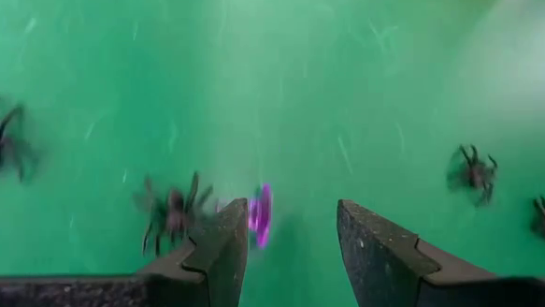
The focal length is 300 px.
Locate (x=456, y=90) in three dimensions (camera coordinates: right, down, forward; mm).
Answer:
(110, -38, 182)

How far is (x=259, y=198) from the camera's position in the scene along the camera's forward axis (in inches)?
4.93

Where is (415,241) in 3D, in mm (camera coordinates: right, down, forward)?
(35, 21, 74)

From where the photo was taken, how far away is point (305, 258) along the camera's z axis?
0.125m

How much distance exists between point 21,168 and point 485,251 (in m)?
0.209

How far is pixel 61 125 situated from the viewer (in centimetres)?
10.9

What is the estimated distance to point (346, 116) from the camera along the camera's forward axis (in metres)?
0.151

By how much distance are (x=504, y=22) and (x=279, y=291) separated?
9.43 inches

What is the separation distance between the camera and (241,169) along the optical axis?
0.414 feet

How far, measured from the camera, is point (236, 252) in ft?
0.268

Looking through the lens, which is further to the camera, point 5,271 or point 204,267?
point 5,271

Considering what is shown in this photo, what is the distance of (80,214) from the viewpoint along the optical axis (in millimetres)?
103

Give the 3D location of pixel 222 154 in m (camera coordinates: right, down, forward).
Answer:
(-0.021, 0.001, 0.125)

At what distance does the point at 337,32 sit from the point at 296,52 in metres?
0.030

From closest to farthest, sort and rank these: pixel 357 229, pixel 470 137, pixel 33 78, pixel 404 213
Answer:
pixel 357 229 < pixel 33 78 < pixel 404 213 < pixel 470 137

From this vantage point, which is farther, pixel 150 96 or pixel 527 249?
pixel 527 249

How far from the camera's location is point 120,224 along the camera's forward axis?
10.6 centimetres

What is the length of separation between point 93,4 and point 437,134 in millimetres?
179

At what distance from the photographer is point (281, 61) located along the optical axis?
14.7 centimetres

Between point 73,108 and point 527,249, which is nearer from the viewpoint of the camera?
point 73,108

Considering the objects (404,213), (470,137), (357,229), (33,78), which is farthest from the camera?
(470,137)

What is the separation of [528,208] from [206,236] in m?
0.192

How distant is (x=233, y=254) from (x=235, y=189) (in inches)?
1.91
